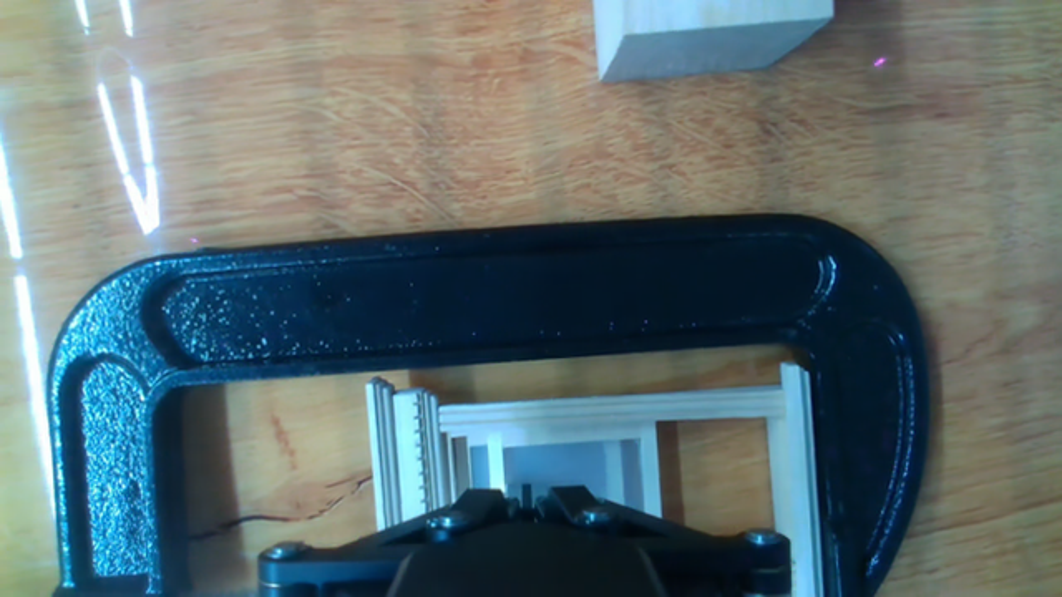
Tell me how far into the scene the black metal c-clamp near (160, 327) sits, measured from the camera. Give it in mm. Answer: 249 millimetres
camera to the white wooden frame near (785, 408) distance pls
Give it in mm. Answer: 253 millimetres
